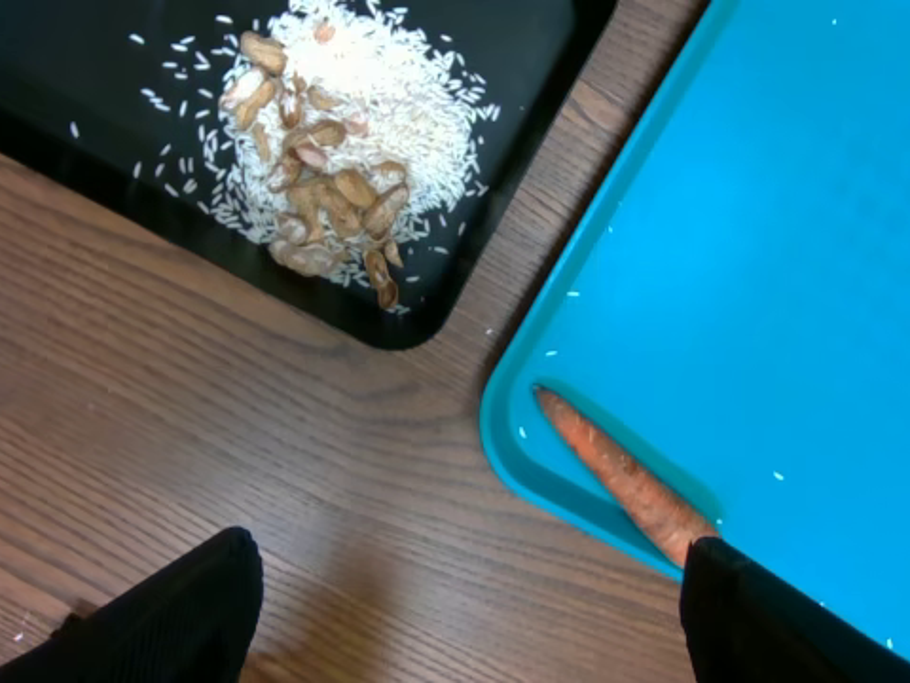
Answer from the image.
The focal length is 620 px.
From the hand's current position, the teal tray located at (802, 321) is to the right.
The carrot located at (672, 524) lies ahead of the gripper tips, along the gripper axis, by 6.1 inches.
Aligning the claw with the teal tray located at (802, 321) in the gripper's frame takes 6.3 inches to the right and 2.0 inches down.
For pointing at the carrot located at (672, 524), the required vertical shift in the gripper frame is down.
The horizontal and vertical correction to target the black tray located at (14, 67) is 8.0 inches to the left and 2.5 inches up.
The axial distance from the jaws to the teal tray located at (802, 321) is 8.0 inches.
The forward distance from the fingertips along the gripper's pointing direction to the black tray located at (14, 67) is 8.9 inches.
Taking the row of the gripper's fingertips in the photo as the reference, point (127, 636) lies below it.
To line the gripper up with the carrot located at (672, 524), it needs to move 3.7 inches to the right.
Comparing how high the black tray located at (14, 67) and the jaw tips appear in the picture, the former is higher.
